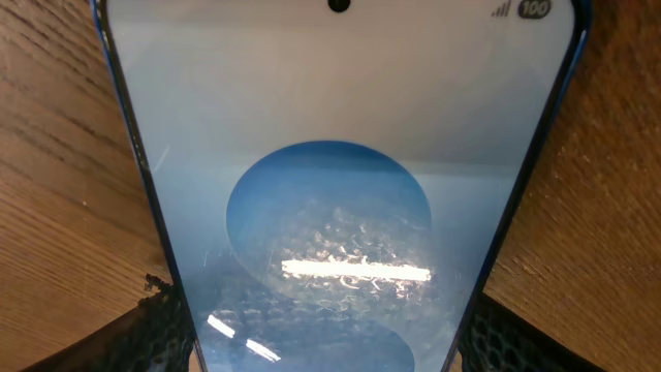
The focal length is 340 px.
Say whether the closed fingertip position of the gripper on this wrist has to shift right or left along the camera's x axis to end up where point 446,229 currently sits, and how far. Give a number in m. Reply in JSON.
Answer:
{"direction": "right", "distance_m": 0.026}

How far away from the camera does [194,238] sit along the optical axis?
0.076 metres

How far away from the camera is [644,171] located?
76mm

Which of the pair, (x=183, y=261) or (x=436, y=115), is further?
(x=183, y=261)

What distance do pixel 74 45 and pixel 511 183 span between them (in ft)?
0.294

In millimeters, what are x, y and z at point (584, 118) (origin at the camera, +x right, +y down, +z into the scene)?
(52, -14, 69)

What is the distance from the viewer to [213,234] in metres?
0.076

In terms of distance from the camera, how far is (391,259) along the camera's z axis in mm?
78

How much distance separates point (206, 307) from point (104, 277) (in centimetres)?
3.5

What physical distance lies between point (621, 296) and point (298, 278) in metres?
0.098

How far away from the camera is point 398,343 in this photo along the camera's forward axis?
0.305 ft

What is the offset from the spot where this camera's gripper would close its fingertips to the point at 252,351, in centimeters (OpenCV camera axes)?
(-2.2, 1.5, 0.2)

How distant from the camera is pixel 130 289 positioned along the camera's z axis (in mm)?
101

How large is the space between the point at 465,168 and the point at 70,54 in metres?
0.081

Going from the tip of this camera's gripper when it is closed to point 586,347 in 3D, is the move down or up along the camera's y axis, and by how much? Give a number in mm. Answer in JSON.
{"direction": "down", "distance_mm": 21}

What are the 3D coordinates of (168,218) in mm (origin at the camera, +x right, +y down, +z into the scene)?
(-36, 7, 73)

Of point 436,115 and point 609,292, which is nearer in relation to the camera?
point 436,115

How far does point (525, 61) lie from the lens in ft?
0.177

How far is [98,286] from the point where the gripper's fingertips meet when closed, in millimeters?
69

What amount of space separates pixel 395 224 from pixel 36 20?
8.0 cm

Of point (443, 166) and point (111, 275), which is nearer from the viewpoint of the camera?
point (443, 166)

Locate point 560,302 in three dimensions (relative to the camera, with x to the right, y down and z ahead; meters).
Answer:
(0.070, 0.035, 0.102)

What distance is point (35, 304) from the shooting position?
0.343 feet

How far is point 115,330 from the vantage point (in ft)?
0.222

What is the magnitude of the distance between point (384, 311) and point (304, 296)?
0.021m
